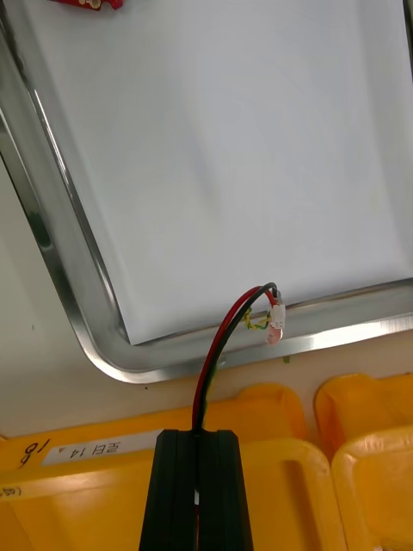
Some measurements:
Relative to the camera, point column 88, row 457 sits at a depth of 23.1 centimeters.
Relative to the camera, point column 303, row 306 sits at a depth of 23.0 centimeters.
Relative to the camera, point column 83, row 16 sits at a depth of 19.3 centimeters.
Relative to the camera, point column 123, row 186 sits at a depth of 22.0 centimeters.
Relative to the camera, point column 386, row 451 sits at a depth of 18.6 centimeters.
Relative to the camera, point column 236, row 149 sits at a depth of 20.7 centimeters.
